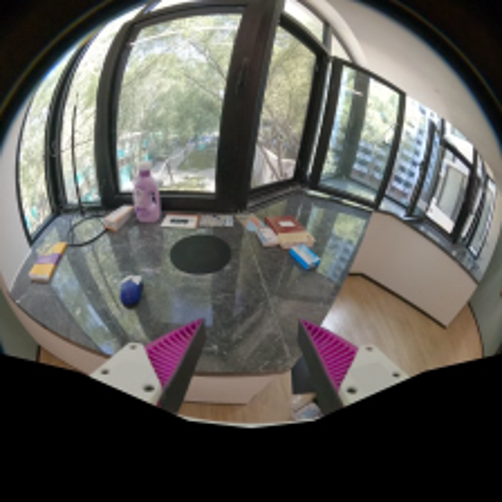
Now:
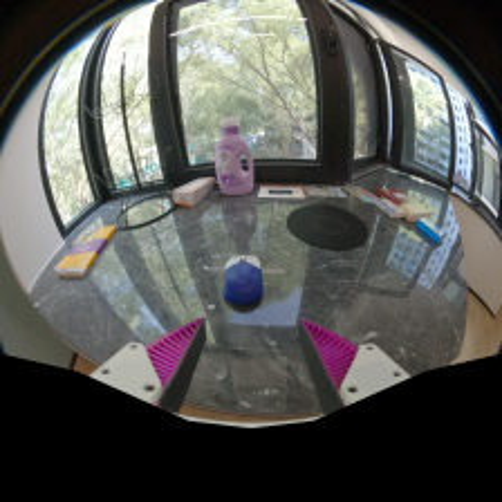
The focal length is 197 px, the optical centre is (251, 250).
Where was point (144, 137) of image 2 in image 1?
[89, 167]
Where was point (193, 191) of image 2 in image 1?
[117, 220]
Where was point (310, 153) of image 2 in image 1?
[210, 186]
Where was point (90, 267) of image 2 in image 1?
[52, 275]
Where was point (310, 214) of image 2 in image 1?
[191, 243]
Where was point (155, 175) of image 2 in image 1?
[95, 197]
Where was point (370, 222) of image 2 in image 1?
[238, 251]
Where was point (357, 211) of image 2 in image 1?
[232, 240]
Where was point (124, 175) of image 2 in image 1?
[74, 194]
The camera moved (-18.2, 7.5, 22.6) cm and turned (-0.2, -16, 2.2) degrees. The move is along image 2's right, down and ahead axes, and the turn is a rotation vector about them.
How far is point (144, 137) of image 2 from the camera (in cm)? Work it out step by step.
Same point in image 1: (89, 167)
Lens distortion: too large to triangulate
Depth by eye: about 65.4 cm
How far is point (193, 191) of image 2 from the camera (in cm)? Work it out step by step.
Same point in image 1: (117, 220)
Lens distortion: too large to triangulate
Depth by eye: about 59.8 cm
